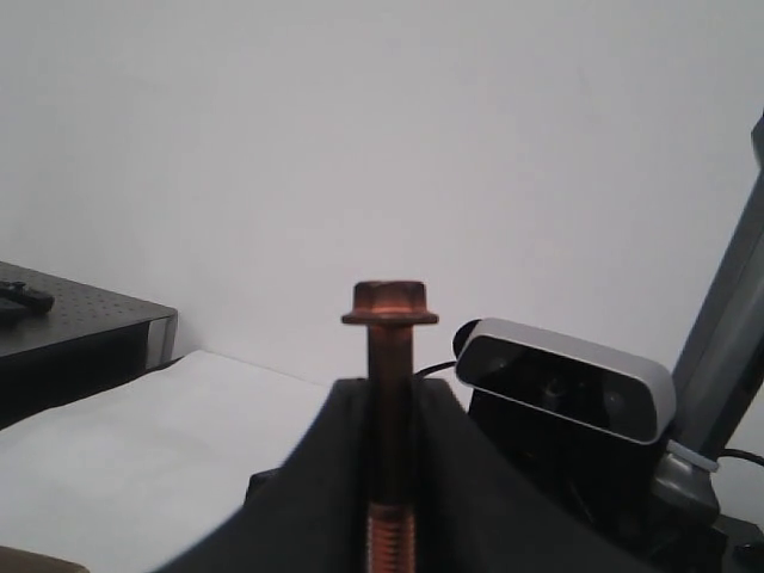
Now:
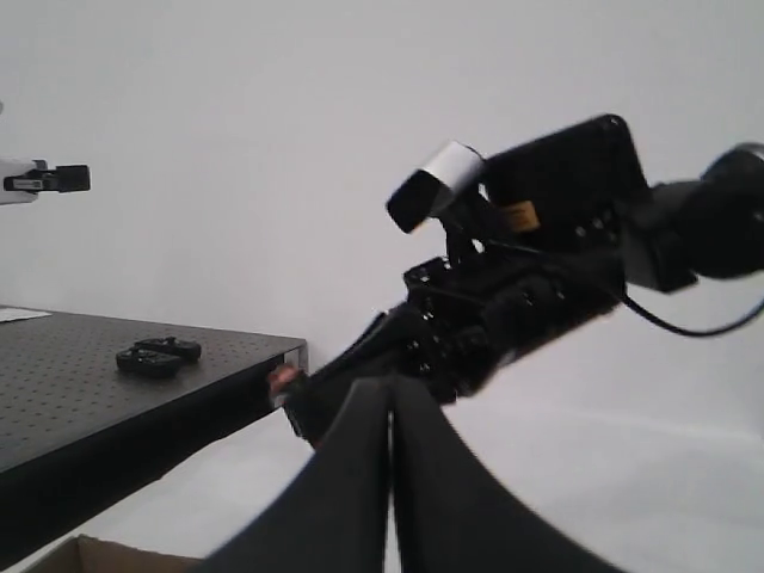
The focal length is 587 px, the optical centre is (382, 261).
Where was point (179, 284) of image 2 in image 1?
[40, 225]
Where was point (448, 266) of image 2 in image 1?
moved
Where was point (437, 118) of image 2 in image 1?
[361, 108]
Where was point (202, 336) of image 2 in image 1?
[57, 286]
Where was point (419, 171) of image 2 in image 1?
moved
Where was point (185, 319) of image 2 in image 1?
[40, 264]
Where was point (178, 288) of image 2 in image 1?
[38, 228]
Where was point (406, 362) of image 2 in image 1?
moved
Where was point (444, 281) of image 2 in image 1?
moved
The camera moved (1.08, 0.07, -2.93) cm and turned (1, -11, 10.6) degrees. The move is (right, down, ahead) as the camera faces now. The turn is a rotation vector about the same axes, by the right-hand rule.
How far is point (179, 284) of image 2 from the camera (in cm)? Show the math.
Match in image 1: (40, 225)
Lens distortion: small
Without the rotation = (40, 225) rotated by (-1, 11, -10.6) degrees = (177, 286)
Parallax in x = 177 - 179 = -2 px, too small to triangulate
Depth ≈ 108.4 cm
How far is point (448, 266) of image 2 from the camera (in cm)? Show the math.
Match in image 1: it moved, so can't triangulate
Depth ≈ 33.3 cm
